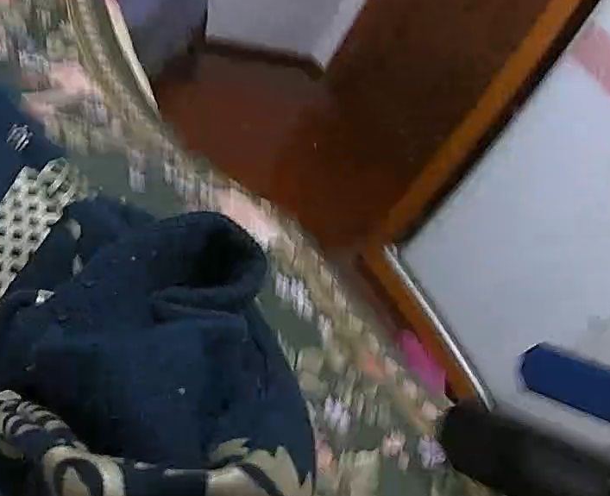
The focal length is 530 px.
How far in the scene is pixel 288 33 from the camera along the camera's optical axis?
2065 mm

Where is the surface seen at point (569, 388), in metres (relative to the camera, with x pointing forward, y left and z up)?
(0.168, -0.097, -0.046)

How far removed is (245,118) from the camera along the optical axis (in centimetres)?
168.0

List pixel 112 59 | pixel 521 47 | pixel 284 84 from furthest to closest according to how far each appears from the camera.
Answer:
1. pixel 284 84
2. pixel 521 47
3. pixel 112 59

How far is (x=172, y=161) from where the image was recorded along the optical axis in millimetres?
322

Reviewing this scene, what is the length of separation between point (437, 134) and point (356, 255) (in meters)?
0.743

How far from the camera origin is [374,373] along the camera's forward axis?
0.291m

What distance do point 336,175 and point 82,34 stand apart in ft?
4.179

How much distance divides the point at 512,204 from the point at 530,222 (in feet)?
0.196

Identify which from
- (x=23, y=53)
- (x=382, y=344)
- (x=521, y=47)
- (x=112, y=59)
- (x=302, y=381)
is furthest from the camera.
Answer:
(x=521, y=47)

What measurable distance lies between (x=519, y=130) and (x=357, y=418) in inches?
40.93

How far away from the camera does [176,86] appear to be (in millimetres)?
1583

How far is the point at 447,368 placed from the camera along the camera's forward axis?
1.248m

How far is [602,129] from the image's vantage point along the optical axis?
986mm

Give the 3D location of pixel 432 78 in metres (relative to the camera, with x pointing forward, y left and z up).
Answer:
(1.882, -0.501, 0.625)

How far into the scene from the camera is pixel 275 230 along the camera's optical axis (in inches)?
13.44

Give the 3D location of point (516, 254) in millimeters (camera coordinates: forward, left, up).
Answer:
(1151, -490, -5)

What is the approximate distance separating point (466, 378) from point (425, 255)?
31.3 cm

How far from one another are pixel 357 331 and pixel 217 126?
1.323 meters

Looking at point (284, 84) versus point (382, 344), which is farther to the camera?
point (284, 84)

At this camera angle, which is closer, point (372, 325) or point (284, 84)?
point (372, 325)

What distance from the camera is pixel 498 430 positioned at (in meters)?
0.103

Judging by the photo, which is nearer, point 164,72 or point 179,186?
point 179,186
